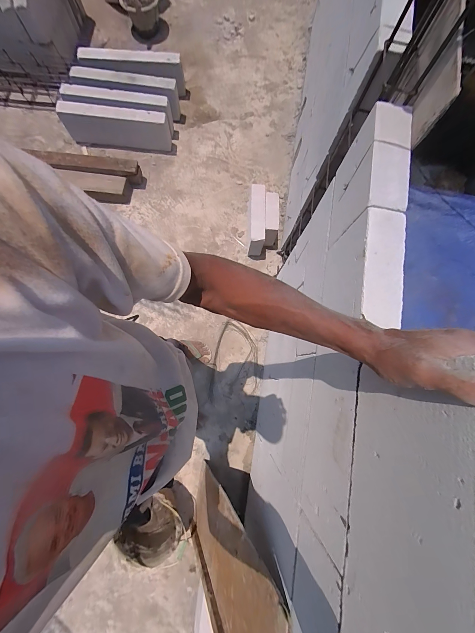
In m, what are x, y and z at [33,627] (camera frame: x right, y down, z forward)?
(-0.163, 0.250, 0.207)

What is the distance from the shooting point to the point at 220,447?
1.318 m

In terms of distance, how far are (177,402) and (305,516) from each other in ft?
1.202

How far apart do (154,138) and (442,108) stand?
4.836ft

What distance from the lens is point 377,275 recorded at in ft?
1.486

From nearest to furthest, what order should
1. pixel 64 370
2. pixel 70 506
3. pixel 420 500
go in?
pixel 64 370 < pixel 70 506 < pixel 420 500

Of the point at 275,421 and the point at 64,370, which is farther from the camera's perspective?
the point at 275,421

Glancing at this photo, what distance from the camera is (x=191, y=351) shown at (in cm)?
131.7

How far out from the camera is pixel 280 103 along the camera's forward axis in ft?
5.215

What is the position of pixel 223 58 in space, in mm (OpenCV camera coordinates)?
(-86, -1616, 1614)

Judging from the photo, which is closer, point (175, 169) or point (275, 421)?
point (275, 421)

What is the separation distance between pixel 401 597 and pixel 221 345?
1.145 metres

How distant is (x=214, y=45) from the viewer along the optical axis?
1.616 metres

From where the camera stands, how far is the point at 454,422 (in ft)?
0.774

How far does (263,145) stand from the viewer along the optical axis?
1.571m

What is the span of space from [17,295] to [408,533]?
0.401m

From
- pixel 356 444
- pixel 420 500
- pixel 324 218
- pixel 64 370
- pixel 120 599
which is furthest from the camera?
pixel 120 599

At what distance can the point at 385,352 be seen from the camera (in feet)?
0.906

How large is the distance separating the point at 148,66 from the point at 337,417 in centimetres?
191.7

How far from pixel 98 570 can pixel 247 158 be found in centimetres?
219.7

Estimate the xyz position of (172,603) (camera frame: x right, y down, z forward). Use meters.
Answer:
(-0.282, 1.248, 1.122)

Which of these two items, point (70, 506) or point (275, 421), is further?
point (275, 421)

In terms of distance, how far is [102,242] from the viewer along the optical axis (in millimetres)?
199
